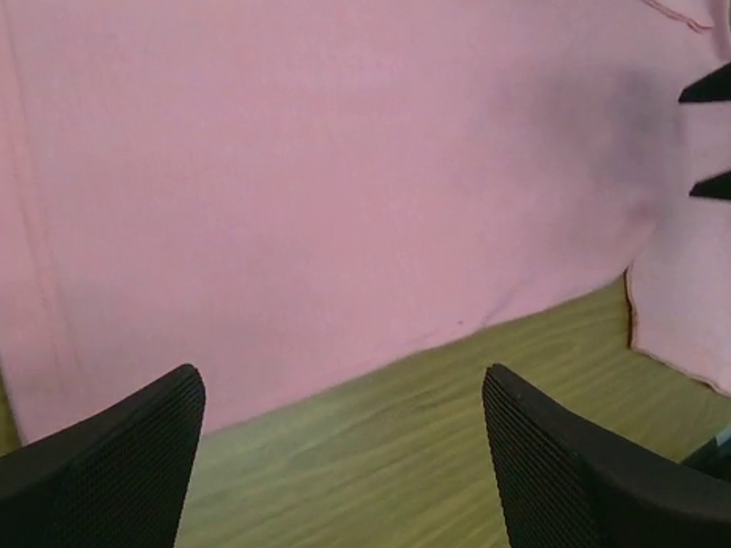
Need depth of the surface at 374,350 from the camera. (in m) Somewhere near 0.278 m.
How far apart, point to point, are the surface at 374,350 and the surface at 120,190 in m? They're about 0.126 m apart.
Now determine: the surface at 334,396 or the surface at 112,366, which is farther from the camera? It's the surface at 334,396.
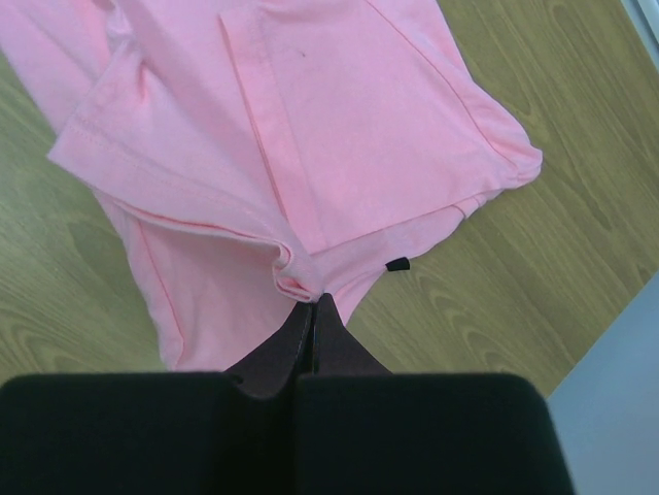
Need depth of the surface at 81,227 from the camera. (in m) Somewhere near 0.252 m.
How far apart, point to point, are the surface at 619,145 and the surface at 81,227 in m? They're about 0.441 m apart.
Now determine: the surface at 24,274 or the surface at 530,348, which is farther from the camera? It's the surface at 530,348.
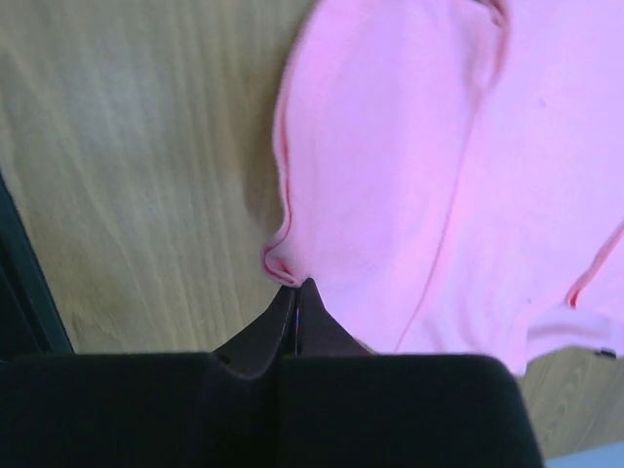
Need depth of the surface at 422,192 from the camera. (in m) Somewhere near 0.223 m.
How far apart, point to point, are the surface at 409,313 and the surface at 363,118 in m? They're about 0.140 m apart.
Now determine: the surface at 127,99 or the surface at 409,313, which is farther from the camera? It's the surface at 409,313.
